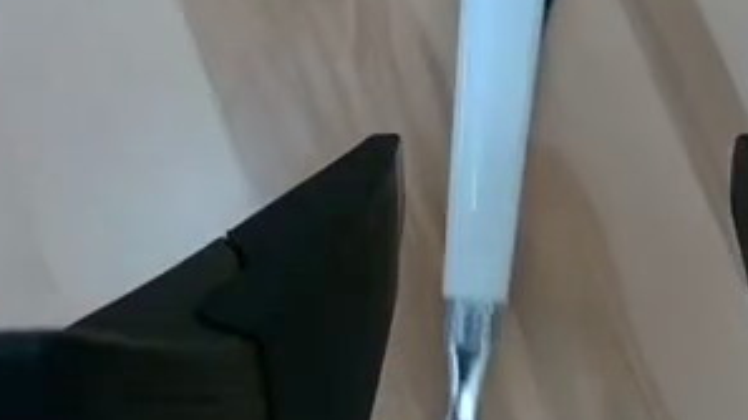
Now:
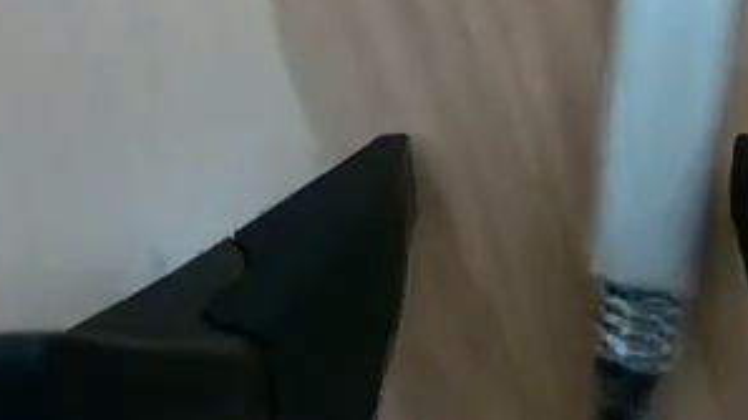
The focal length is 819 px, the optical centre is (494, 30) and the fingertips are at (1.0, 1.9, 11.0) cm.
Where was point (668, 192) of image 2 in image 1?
[490, 238]
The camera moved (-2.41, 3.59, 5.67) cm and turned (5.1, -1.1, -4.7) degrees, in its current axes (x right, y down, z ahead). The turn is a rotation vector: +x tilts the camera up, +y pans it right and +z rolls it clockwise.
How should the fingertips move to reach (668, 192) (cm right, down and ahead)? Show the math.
Match in image 1: (490, 238)
Lens distortion: small
Corrected for the turn = (490, 238) rotated by (-5.1, 1.1, 4.7) degrees = (485, 317)
Disparity in x = 485 - 668 = -183 px
Pixels from centre = 485 - 494 = -9 px
Depth = (focal length * move right - pixels from centre * move ahead) / disparity = (819 * (-2.41) - (-9) * 5.67) / (-183) = (-1973.79 - (-51.03)) / (-183) = -1922.76 / (-183) = 10.5 cm
Right of the camera = (x - centre x) * depth / focal length = (668 - 494) * 10.5 / 819 = 2.2 cm
Down from the camera = (y - centre y) * depth / focal length = (192 - 30) * 10.5 / 819 = 2.1 cm
From the fingertips = (right, down, depth) - fingertips = (2.2, 2.1, 10.5) - (1.0, 1.9, 11.0) = (1.2, 0.2, -0.5) cm
Would the fingertips close on that exact spot? yes
